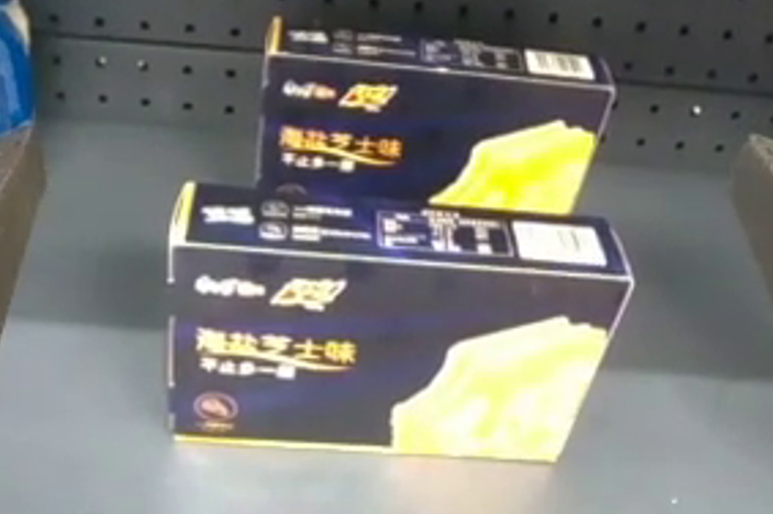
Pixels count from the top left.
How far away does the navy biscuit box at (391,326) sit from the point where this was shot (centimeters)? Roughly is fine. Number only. 32
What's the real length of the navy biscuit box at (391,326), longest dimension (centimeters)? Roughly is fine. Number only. 16
